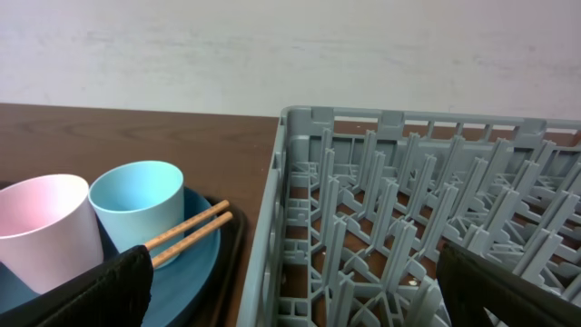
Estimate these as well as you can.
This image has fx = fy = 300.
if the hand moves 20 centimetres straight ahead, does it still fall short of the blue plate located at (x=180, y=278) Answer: No
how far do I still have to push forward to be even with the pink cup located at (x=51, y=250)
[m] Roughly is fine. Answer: 0.10 metres
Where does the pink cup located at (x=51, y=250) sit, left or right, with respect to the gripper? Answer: Left
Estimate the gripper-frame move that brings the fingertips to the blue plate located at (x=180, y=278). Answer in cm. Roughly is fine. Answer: Left by 10 centimetres, down by 14 centimetres and forward by 13 centimetres
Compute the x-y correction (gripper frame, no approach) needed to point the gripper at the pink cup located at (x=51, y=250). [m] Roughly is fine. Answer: Left by 0.18 metres and down by 0.08 metres
